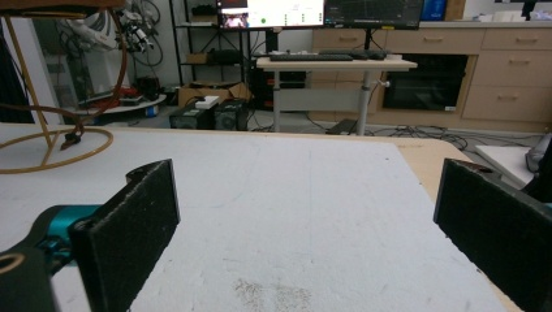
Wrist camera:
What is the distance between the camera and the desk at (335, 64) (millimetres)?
Roughly 1424mm
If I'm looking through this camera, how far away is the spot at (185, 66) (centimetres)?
Roughly 340.5cm
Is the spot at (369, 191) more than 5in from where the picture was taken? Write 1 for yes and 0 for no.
1
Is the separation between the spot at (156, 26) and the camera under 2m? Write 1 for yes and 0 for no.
0
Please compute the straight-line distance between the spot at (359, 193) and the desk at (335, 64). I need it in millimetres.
Roughly 1252mm
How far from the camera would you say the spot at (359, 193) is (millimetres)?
Roughly 297mm
